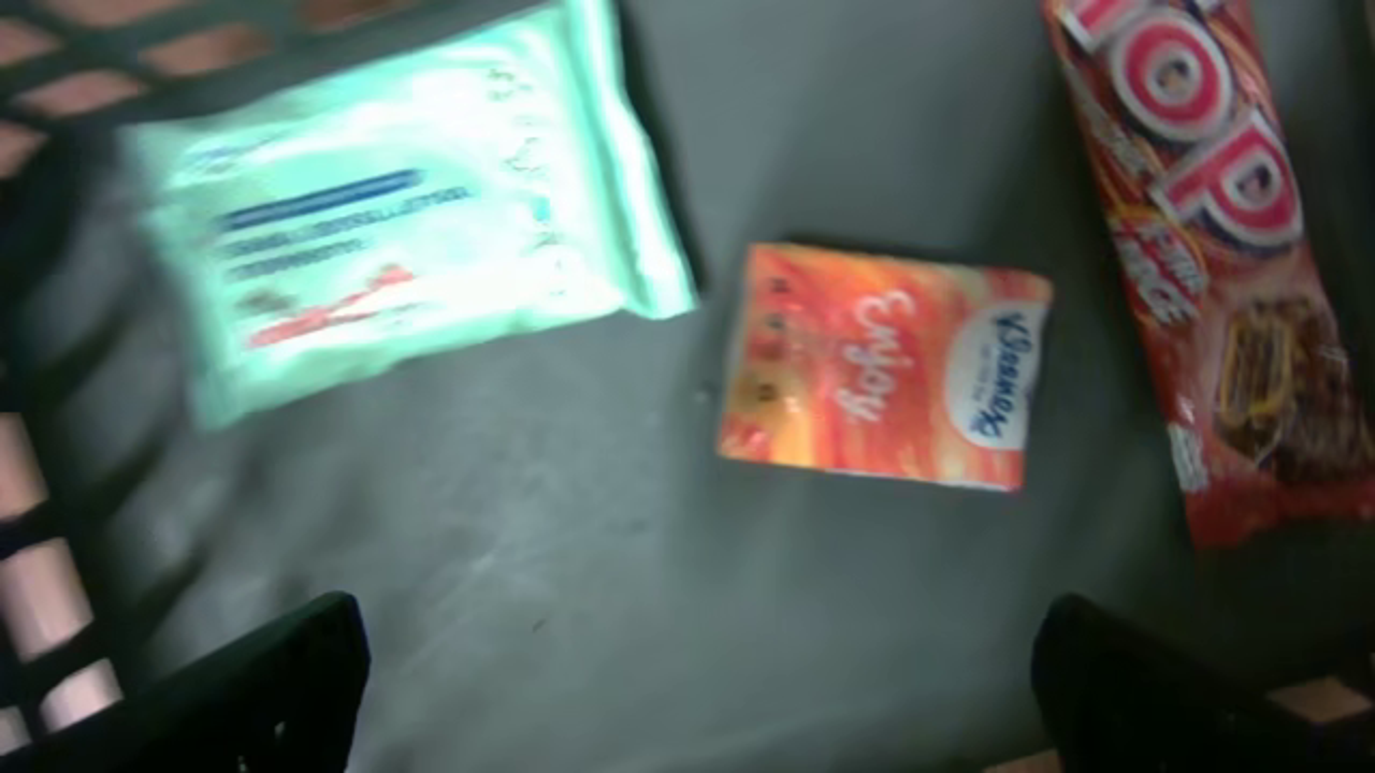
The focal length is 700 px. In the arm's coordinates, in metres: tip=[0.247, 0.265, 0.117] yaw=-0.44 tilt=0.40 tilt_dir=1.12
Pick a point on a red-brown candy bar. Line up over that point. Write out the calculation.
Red-brown candy bar: pixel (1272, 443)
Where the gripper would land: (688, 485)
Error right in the image: about 0.153 m
Error up in the image: about 0.015 m
Image right, in the arm's axes = (cos(yaw), sin(yaw)) = (cos(-0.44), sin(-0.44)) = (0.905, -0.426)
Image up, in the arm's axes = (-sin(yaw), cos(yaw)) = (0.426, 0.905)
Move = error right * image right + error up * image up = 0.153 * (0.905, -0.426) + 0.015 * (0.426, 0.905) = (0.145, -0.052) m
Target = tip + move = (0.247, 0.265) + (0.145, -0.052) = (0.392, 0.213) m
Length of the move = sqrt(0.145^2 + (-0.052)^2) = 0.154 m
Lined up before moving (within 0.02 m)? 0.154 >= 0.02, so no
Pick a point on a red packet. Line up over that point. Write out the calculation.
Red packet: pixel (890, 344)
Where the gripper would land: (688, 485)
Error right in the image: about 0.047 m
Error up in the image: about 0.040 m
Image right, in the arm's axes = (cos(yaw), sin(yaw)) = (cos(-0.44), sin(-0.44)) = (0.905, -0.426)
Image up, in the arm's axes = (-sin(yaw), cos(yaw)) = (0.426, 0.905)
Move = error right * image right + error up * image up = 0.047 * (0.905, -0.426) + 0.040 * (0.426, 0.905) = (0.060, 0.016) m
Target = tip + move = (0.247, 0.265) + (0.060, 0.016) = (0.307, 0.281) m
Length of the move = sqrt(0.060^2 + 0.016^2) = 0.062 m
Lined up before moving (within 0.02 m)? 0.062 >= 0.02, so no
